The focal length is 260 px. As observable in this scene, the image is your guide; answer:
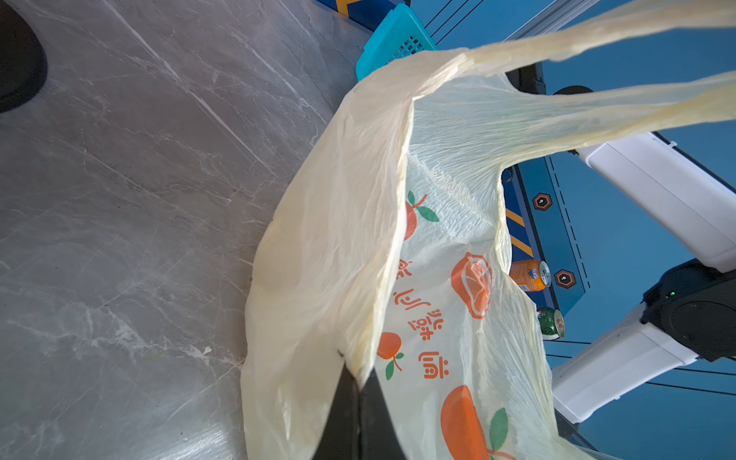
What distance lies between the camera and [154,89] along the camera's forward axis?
11.22 inches

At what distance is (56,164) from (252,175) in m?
0.166

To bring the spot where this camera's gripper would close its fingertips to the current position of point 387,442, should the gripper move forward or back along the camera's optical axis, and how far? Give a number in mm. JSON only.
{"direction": "back", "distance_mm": 34}

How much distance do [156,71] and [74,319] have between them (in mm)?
248

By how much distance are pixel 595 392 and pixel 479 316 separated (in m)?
0.288

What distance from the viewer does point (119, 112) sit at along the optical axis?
261mm

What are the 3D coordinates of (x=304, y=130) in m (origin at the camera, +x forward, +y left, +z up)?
(0.396, 0.087, 0.138)

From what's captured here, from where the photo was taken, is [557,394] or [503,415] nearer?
[503,415]

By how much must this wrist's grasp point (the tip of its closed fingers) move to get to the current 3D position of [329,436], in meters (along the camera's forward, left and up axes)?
(-0.033, 0.008, 0.003)

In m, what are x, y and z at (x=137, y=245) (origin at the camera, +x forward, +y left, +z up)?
(0.247, 0.214, -0.018)

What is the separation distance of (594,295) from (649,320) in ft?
1.312

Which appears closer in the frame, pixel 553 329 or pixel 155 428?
pixel 155 428

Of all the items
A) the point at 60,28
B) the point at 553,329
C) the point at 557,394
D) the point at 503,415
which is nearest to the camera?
the point at 503,415

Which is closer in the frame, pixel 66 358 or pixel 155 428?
pixel 66 358

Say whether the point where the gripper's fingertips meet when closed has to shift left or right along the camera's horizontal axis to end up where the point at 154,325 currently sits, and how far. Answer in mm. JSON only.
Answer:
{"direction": "left", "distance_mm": 193}

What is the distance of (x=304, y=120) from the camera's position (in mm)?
400

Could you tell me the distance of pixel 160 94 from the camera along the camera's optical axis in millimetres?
288

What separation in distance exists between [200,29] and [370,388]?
43.6 centimetres

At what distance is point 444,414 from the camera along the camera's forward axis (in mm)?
215

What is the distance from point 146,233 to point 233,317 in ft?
0.378

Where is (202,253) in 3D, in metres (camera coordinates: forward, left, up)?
(0.278, 0.170, -0.027)

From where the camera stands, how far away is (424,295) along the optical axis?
0.261 meters

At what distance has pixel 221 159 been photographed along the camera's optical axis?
31.2 centimetres

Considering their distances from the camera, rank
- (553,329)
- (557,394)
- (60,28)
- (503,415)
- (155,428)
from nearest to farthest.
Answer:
(503,415) < (155,428) < (60,28) < (557,394) < (553,329)

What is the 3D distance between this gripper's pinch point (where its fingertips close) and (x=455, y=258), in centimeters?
19.6

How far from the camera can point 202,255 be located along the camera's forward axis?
0.910 feet

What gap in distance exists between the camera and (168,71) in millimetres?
298
